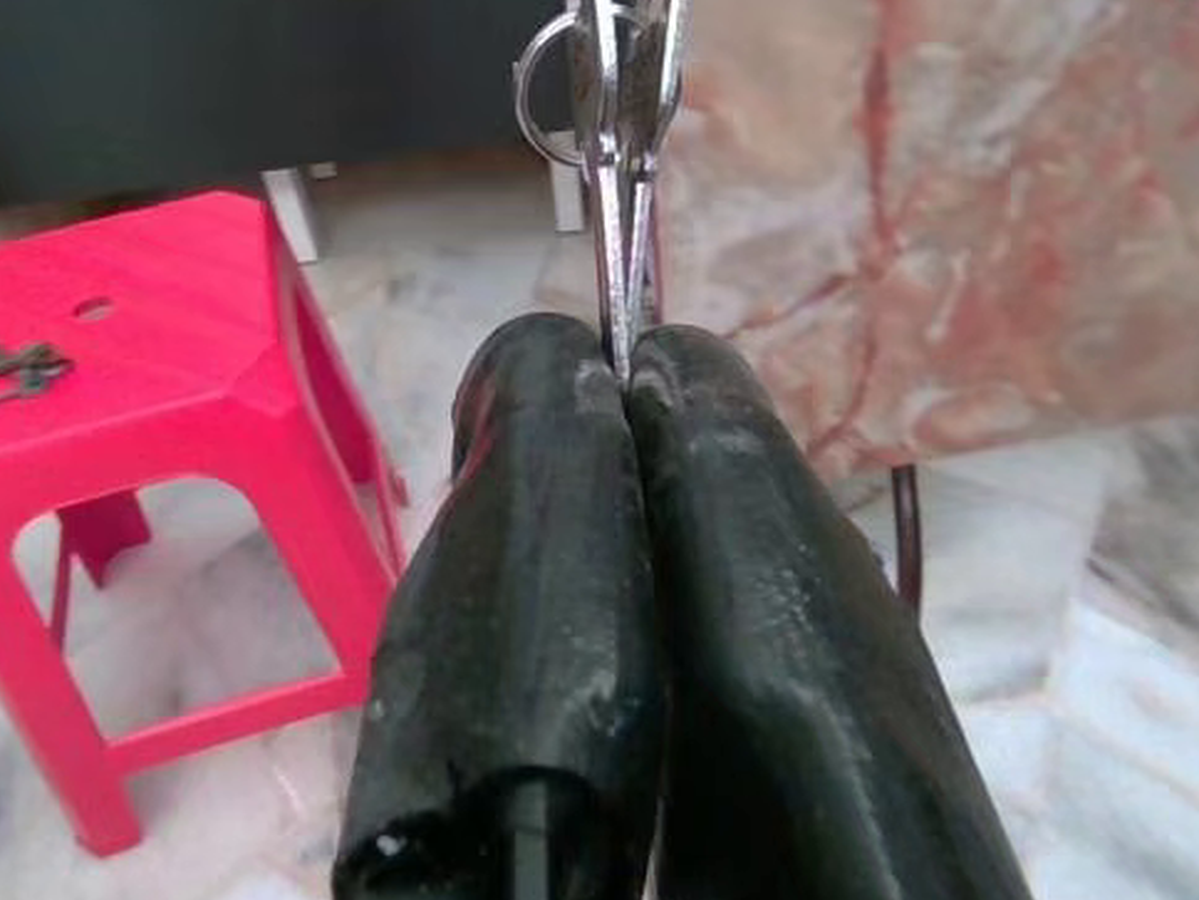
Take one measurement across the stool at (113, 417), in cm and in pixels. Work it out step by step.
True span ≈ 44.4 cm
Opposite edges: (13, 241), (285, 722)
Apparent span = sqrt((285 - 13)^2 + (722 - 241)^2) = 553 px
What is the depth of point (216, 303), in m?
0.702
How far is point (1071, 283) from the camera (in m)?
0.685
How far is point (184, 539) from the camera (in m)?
1.082
